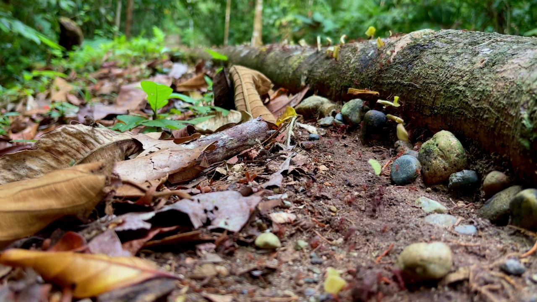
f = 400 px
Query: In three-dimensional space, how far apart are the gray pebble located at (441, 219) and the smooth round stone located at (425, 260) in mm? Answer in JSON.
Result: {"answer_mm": 84}
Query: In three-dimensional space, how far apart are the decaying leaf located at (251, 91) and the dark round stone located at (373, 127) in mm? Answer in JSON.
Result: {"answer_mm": 231}
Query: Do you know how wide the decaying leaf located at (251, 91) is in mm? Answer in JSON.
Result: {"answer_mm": 68}
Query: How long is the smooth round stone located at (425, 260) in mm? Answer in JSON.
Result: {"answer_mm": 42}
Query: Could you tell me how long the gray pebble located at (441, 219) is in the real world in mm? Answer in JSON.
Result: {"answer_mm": 29}
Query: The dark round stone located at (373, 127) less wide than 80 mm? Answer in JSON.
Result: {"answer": true}
